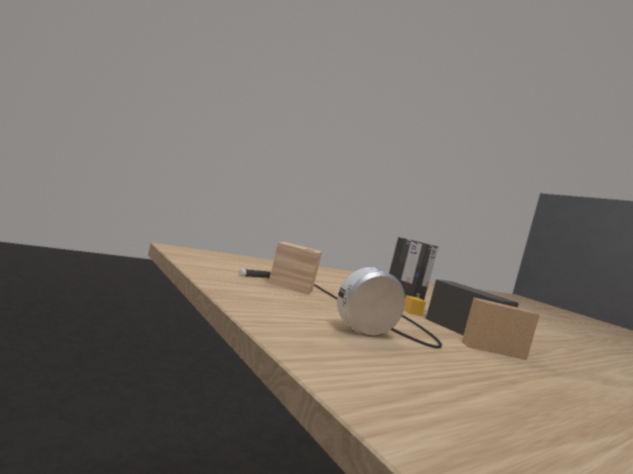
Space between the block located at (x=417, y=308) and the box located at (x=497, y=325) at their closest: 0.127 m
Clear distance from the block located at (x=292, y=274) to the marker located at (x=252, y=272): 0.010 m
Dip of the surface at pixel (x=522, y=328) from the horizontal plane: 90°
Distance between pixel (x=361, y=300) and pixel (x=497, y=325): 0.230 m
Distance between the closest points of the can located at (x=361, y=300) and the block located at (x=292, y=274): 0.148 m
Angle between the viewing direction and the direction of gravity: 87°
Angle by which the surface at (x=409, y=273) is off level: 90°
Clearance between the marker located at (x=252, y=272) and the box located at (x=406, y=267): 0.223 m
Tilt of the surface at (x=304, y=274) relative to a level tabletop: 90°
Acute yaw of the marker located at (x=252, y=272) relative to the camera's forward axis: 45°
